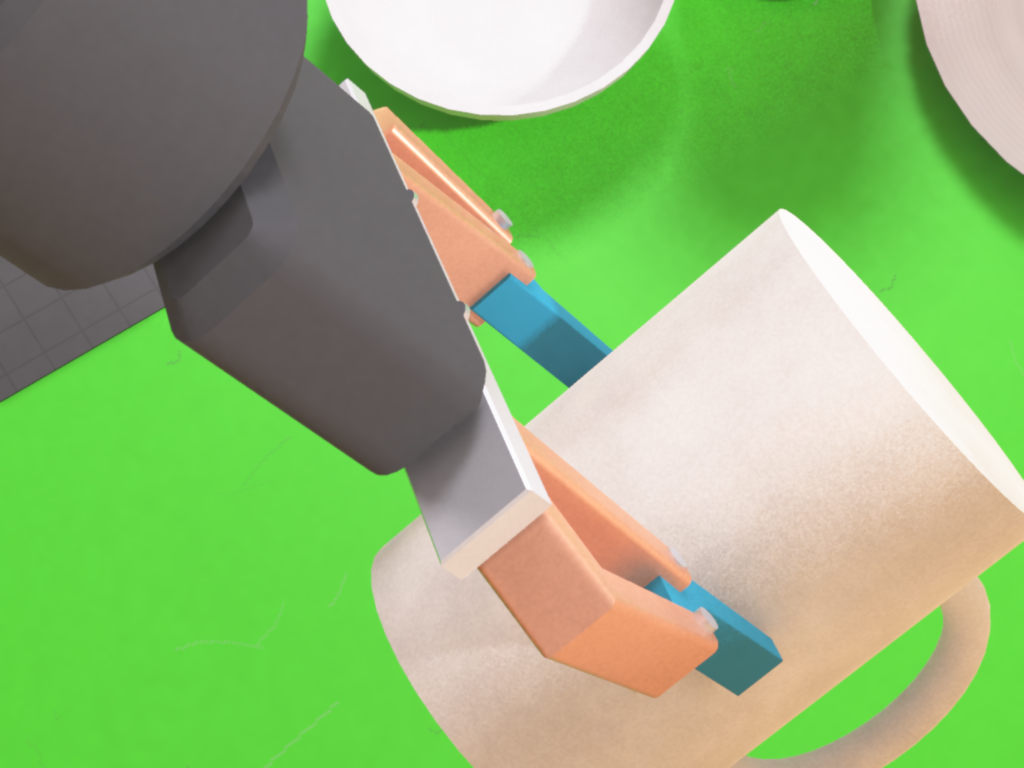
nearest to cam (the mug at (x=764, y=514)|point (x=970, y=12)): mug at (x=764, y=514)
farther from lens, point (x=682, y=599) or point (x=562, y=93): point (x=562, y=93)
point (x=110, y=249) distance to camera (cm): 30
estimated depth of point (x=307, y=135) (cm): 33
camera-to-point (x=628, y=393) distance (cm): 39
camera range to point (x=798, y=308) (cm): 38
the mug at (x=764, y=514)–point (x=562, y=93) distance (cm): 29
